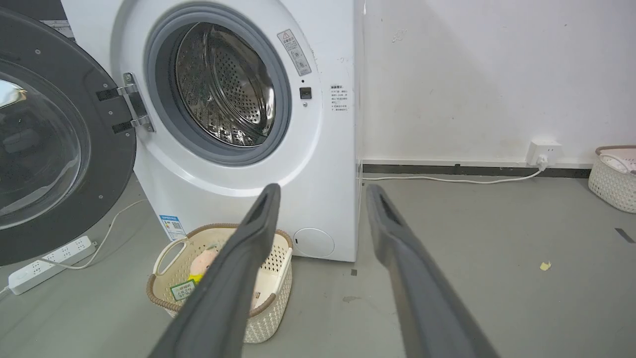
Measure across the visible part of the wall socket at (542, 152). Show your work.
Real size ≈ 12.3 cm
Opposite edges: (528, 152), (562, 153)
Size in pixels = sqrt((562 - 528)^2 + (153 - 152)^2) = 34 px
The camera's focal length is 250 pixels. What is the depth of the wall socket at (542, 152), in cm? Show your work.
Distance from the camera = focal length * real size / size in pixels = 250 * 12.3 / 34 = 90.4 cm
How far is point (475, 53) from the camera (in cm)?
80.7
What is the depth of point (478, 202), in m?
0.891
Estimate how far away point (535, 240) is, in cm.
72.5
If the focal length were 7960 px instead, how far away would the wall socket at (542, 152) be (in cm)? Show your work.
Distance from the camera = focal length * real size / size in pixels = 7960 * 12.3 / 34 = 2879.6 cm
